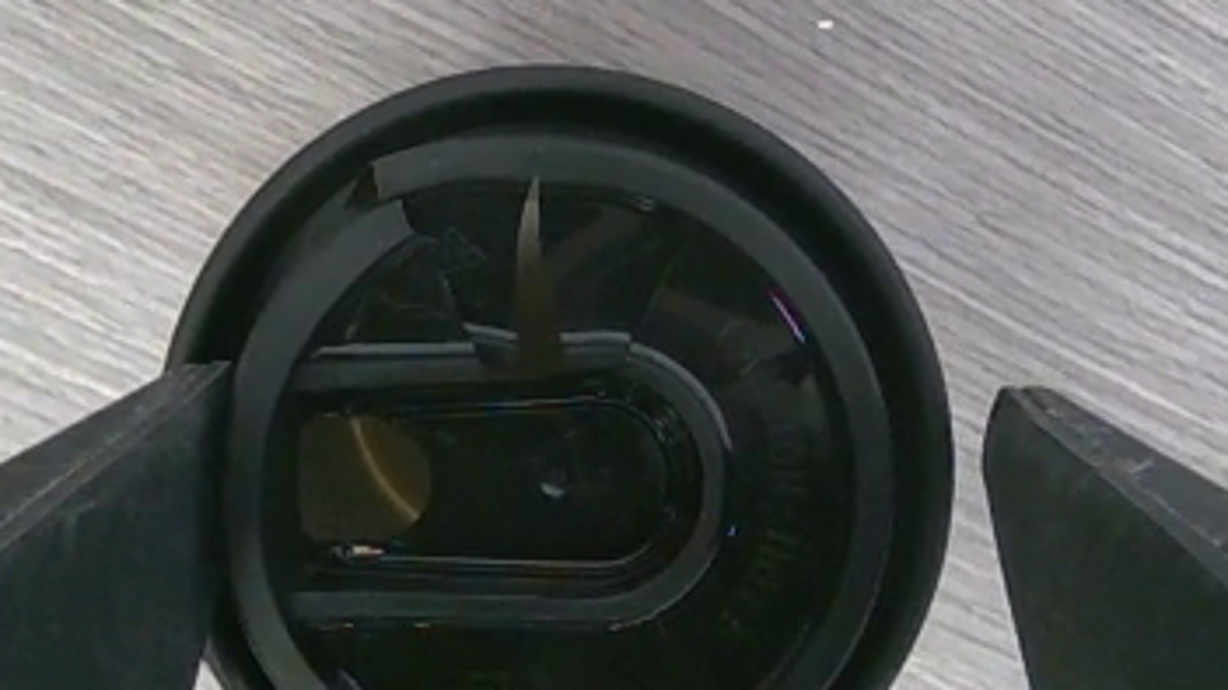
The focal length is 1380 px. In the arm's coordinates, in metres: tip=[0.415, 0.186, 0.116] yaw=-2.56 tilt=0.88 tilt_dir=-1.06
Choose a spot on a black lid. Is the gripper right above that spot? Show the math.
Black lid: pixel (593, 485)
Spot straight below the gripper: (605, 419)
Offset right in the picture ≈ -0.002 m
Offset up in the picture ≈ -0.006 m
Picture right, in the arm's axes = (cos(yaw), sin(yaw)) = (cos(-2.56), sin(-2.56)) = (-0.836, -0.549)
Picture up, in the arm's axes = (-sin(yaw), cos(yaw)) = (0.549, -0.836)
Move = offset right * picture right + offset up * picture up = -0.002 * (-0.836, -0.549) + (-0.006) * (0.549, -0.836) = (-0.002, 0.006) m
New position = tip + move = (0.415, 0.186) + (-0.002, 0.006) = (0.413, 0.192) m
Length of the move = sqrt((-0.002)^2 + 0.006^2) = 0.006 m
Lined up (within 0.02 m)? 0.006 < 0.02, so yes
